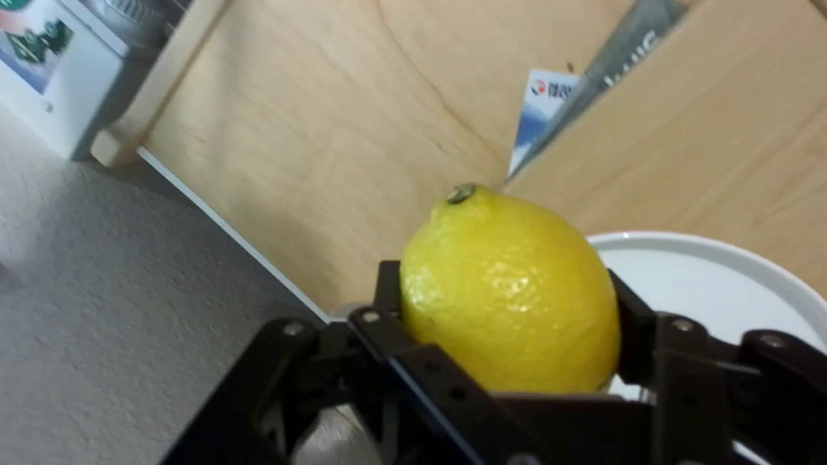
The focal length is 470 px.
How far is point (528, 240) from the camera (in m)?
0.13
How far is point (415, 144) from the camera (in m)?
0.33
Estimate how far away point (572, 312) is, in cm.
12.5
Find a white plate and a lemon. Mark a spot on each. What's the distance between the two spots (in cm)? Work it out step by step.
White plate: at (701, 279), depth ≈ 27.7 cm
Lemon: at (509, 301), depth ≈ 12.4 cm
Gap in the image plane ≈ 14.4 cm
Depth gap = 27.7 - 12.4 = 15.3 cm
Total distance = sqrt(gap in the image plane^2 + depth gap^2) = sqrt(14.4^2 + 15.3^2) = 21.0 cm
